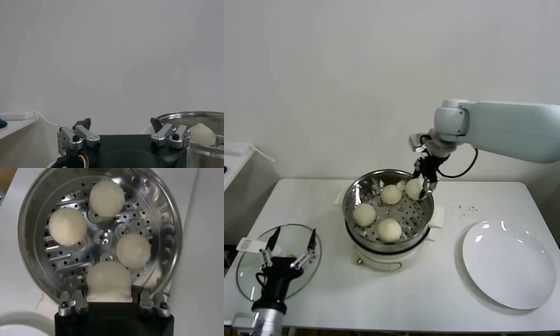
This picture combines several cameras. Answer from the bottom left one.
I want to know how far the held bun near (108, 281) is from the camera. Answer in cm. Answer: 23.1
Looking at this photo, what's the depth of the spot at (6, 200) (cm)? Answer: 42.6
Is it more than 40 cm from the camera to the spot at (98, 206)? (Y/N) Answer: N.
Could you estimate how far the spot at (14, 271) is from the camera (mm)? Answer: 409
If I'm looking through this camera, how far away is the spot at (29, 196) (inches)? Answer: 9.5
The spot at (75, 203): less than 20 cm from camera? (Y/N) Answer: N.
